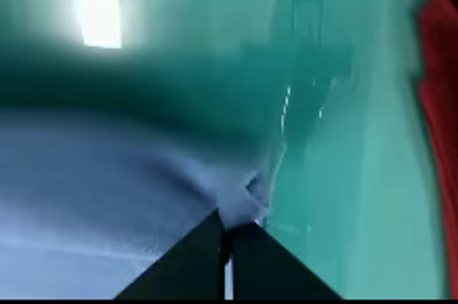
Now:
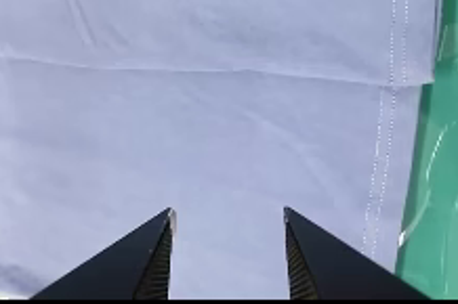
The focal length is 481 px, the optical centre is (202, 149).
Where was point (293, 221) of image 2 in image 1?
on the gripper
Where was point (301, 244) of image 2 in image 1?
on the gripper
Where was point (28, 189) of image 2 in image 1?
out of view
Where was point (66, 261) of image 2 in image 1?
out of view
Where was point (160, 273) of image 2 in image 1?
on the gripper
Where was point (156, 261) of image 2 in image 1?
on the gripper
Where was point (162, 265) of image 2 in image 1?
on the gripper
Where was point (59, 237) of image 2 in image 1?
out of view
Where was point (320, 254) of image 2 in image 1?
on the gripper
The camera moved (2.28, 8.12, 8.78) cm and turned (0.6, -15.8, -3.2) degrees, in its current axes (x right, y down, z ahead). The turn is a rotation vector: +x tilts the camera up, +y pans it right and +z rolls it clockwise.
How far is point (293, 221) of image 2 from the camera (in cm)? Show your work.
In image 1: it moves with the camera, so can't triangulate
Depth ~ 15.2 cm
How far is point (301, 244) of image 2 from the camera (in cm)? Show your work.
In image 1: it moves with the camera, so can't triangulate
Depth ~ 13.6 cm
